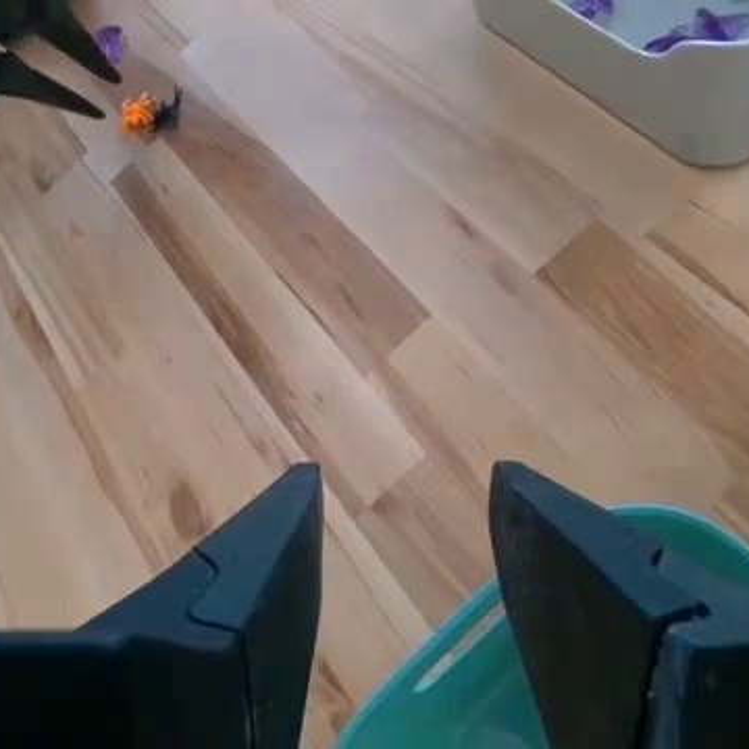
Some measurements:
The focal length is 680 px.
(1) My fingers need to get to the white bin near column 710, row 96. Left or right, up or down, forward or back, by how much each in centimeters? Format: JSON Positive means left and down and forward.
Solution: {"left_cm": -11.9, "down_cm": -6.5, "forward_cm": 16.8}
